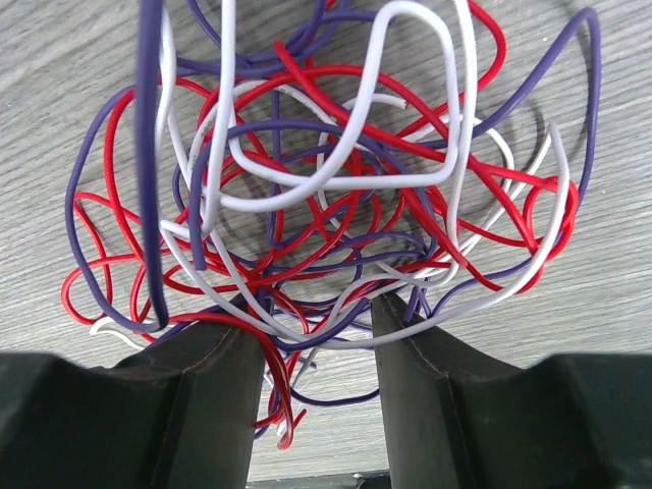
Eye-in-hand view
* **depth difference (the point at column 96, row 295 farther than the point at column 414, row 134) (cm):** 2
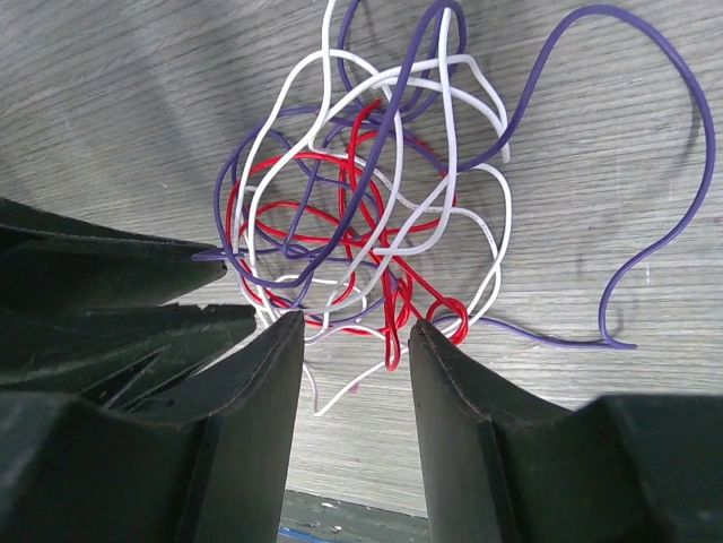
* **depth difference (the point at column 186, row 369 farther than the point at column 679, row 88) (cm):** 4
